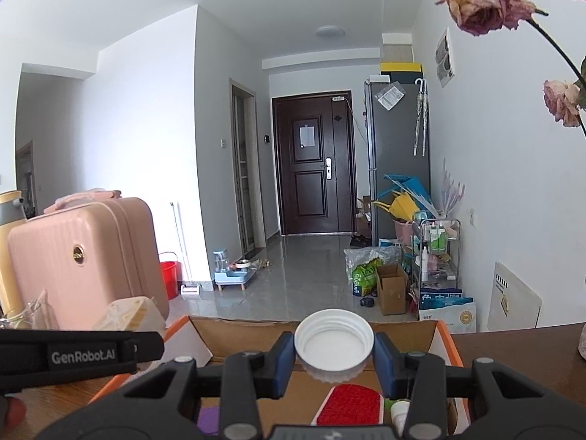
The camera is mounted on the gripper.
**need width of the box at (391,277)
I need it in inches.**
7.6

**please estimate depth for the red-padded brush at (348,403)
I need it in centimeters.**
25.4

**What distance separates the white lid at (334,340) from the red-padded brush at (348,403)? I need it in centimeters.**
14.9

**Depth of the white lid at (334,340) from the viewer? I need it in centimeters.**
13.4

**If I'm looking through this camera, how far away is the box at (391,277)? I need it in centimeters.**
209.2

